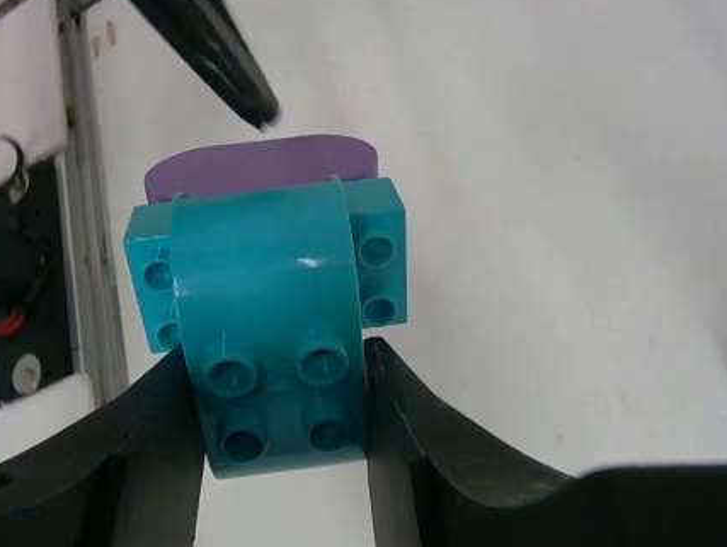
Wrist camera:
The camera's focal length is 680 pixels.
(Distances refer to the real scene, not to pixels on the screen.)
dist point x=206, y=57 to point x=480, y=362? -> 11.0 in
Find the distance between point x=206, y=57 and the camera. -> 4.6 in
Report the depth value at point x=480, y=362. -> 14.4 in
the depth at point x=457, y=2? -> 17.0 in
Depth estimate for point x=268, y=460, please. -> 5.0 in
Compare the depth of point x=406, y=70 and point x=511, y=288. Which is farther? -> point x=406, y=70
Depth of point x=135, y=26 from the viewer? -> 22.1 in
